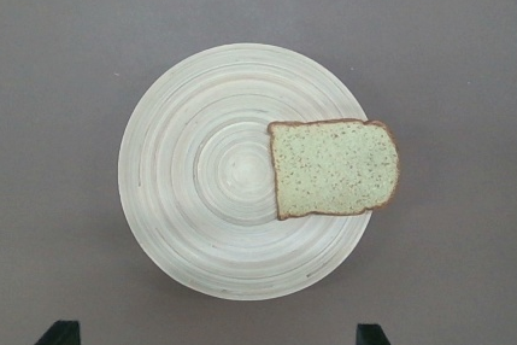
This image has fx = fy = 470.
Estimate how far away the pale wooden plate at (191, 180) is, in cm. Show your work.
Real size ≈ 29.8 cm
Opposite edges: (235, 44), (250, 299)
Size in pixels = √((250 - 235)² + (299 - 44)²) = 255 px
Distance from the camera = focal length · real size / size in pixels = 470 · 29.8 / 255 = 54.9 cm
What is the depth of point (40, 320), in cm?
58.2
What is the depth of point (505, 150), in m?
0.58
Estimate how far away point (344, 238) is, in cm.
54.9
